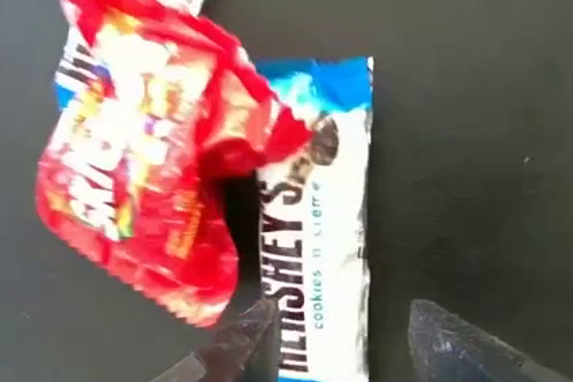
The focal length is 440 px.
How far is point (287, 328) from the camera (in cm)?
11.8
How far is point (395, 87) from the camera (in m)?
0.110
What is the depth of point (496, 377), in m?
0.068
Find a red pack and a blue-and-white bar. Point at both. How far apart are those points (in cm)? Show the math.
Red pack: pixel (138, 176), depth ~ 10.5 cm
Blue-and-white bar: pixel (320, 231), depth ~ 11.2 cm
Difference across the image ~ 4.6 cm
Depth difference = 11.2 - 10.5 = 0.7 cm
Distance = sqrt(difference across the image**2 + depth difference**2) = sqrt(4.6**2 + 0.7**2) = 4.7 cm
